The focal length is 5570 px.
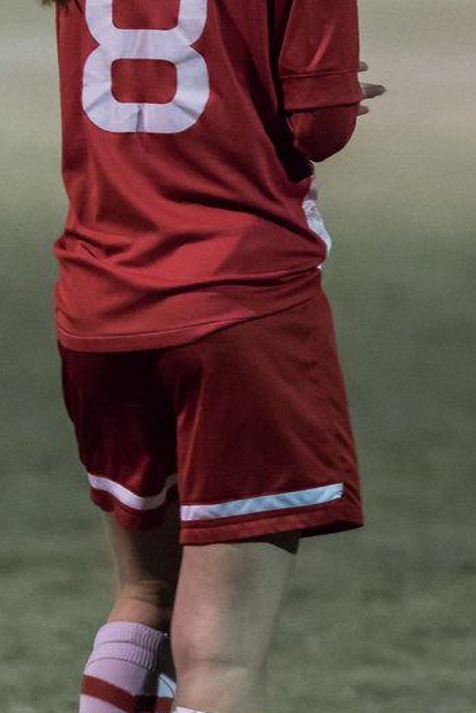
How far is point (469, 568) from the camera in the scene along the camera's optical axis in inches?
414

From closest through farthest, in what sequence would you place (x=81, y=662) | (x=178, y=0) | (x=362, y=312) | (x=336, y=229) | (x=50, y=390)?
(x=178, y=0) < (x=81, y=662) < (x=50, y=390) < (x=362, y=312) < (x=336, y=229)

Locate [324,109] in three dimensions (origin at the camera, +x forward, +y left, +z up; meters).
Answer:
(5.70, -0.09, 0.25)

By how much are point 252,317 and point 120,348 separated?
0.51 feet

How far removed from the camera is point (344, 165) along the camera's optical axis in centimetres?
2399

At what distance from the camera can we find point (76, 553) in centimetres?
1062

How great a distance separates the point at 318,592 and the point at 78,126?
14.1 feet

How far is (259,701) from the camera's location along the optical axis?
5.97 metres

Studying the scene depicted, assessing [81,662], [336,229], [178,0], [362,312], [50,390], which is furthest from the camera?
[336,229]

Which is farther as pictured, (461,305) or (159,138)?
(461,305)

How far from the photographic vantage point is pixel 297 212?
588 cm

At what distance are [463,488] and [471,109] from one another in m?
15.7

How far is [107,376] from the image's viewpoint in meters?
5.92

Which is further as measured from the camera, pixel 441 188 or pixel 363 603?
pixel 441 188

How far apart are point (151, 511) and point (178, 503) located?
0.03 metres

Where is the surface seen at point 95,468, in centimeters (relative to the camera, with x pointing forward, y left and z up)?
(613, 16, -12)

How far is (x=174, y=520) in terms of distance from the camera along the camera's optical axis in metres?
6.19

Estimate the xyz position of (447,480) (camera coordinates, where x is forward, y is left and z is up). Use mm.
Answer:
(12077, -453, -269)

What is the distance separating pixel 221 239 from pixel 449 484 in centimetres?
626

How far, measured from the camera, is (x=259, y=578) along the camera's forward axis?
587 centimetres

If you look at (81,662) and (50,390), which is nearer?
(81,662)

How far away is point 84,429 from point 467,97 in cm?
2246

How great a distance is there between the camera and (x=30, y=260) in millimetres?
17817
